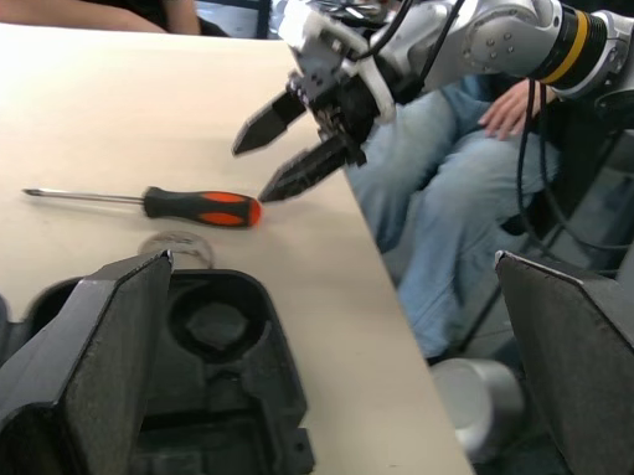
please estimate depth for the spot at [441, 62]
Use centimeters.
Approx. 36.2cm

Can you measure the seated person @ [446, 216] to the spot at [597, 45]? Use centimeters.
Approx. 54.8cm

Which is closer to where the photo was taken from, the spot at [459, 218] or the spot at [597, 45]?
The spot at [597, 45]

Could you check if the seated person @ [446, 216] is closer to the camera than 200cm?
Yes

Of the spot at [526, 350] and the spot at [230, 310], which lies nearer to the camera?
The spot at [526, 350]

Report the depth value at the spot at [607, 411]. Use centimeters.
Approx. 7.1cm

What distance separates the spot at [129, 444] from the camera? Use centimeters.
Approx. 7.6cm

